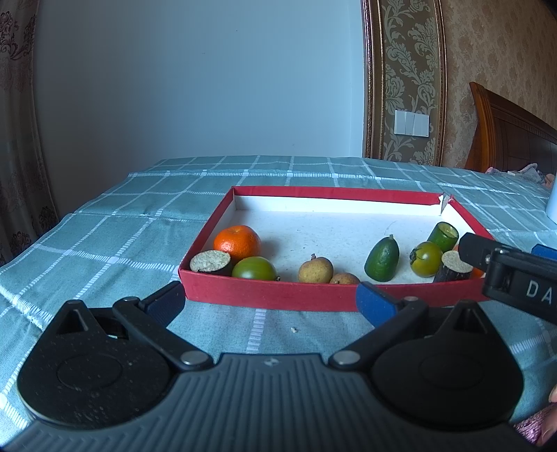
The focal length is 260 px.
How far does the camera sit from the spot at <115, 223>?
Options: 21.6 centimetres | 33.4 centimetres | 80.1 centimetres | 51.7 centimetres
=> 33.4 centimetres
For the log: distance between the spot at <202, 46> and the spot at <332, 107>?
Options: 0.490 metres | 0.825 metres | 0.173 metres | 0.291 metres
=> 0.490 metres
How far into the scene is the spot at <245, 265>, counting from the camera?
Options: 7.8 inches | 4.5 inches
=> 7.8 inches
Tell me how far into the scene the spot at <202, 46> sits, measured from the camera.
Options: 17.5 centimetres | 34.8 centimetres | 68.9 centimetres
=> 68.9 centimetres
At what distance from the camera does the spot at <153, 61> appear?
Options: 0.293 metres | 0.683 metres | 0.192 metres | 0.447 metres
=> 0.683 metres
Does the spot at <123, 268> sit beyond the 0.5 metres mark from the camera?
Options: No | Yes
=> No
